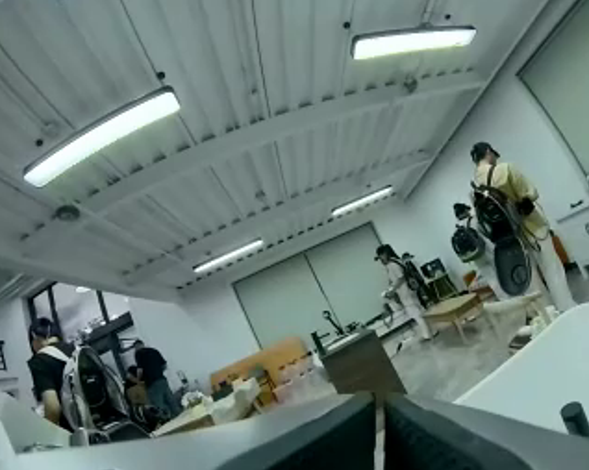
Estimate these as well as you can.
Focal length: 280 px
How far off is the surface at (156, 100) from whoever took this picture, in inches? The surface at (156, 100) lies at roughly 66.6 inches from the camera.
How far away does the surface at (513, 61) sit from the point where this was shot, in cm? From where the picture was taken, the surface at (513, 61) is about 246.5 centimeters away.
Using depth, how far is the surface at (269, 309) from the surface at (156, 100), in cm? The surface at (156, 100) lies at a distance from the surface at (269, 309) of about 406.8 centimeters.
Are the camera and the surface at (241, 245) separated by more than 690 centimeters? No.
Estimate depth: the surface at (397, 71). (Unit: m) The surface at (397, 71) has a depth from the camera of 2.597 meters.
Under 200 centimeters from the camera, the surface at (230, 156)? No.
